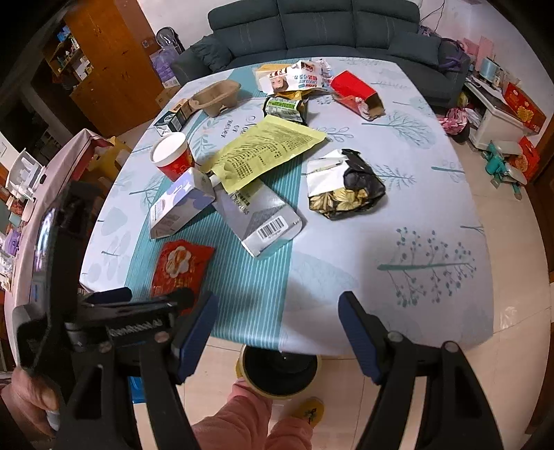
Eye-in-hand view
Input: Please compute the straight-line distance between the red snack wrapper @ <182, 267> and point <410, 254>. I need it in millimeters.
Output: That's roughly 236 millimeters.
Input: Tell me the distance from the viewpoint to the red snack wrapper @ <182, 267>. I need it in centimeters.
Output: Around 20.8 centimeters.
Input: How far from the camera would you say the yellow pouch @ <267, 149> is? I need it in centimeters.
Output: It's 22.8 centimeters away.
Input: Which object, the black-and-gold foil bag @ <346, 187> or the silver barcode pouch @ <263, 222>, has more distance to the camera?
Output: The silver barcode pouch is the more distant one.
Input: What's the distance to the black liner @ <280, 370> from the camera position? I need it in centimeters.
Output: Depth: 71.0 centimeters.
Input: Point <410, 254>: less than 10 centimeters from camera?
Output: no
